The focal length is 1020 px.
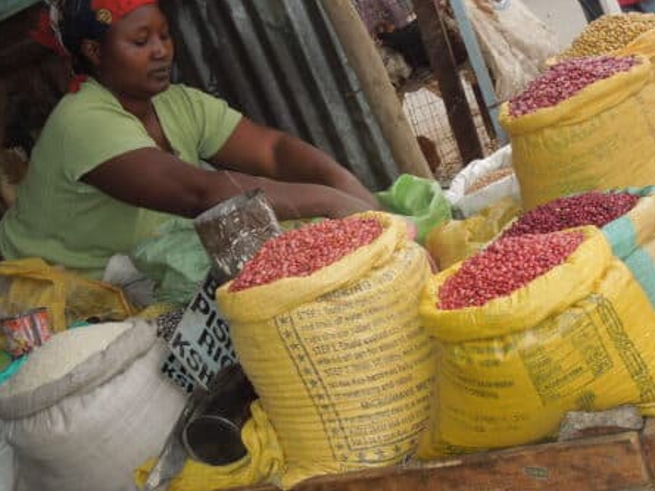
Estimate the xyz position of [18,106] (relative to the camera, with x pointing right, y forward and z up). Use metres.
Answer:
(-1.45, 4.96, 0.66)

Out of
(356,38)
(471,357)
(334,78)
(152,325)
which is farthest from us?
(334,78)

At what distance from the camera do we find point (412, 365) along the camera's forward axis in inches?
85.2

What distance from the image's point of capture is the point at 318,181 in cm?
356

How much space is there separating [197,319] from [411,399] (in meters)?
0.71

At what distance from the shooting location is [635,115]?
9.09 feet

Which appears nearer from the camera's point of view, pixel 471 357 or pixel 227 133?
pixel 471 357

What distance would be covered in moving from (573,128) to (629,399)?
1.04 m

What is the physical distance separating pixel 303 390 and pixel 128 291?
1.27 metres

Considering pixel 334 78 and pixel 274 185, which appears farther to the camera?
pixel 334 78

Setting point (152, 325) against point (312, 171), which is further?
point (312, 171)

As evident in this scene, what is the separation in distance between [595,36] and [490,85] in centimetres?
191

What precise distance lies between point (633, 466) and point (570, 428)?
139 millimetres

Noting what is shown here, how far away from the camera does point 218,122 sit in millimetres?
3687

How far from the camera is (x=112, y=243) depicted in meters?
3.36

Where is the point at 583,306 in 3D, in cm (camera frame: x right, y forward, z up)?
(48, 188, -11)

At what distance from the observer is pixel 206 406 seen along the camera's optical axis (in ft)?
8.09

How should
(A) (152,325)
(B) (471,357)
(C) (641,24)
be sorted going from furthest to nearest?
(C) (641,24) → (A) (152,325) → (B) (471,357)

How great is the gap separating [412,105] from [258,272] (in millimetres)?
7711

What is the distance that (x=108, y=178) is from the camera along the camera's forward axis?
310 centimetres

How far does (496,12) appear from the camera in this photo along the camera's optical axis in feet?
20.4

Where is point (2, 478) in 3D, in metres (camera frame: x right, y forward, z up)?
(-0.82, 2.70, -0.59)

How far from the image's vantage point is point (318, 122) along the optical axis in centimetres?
492
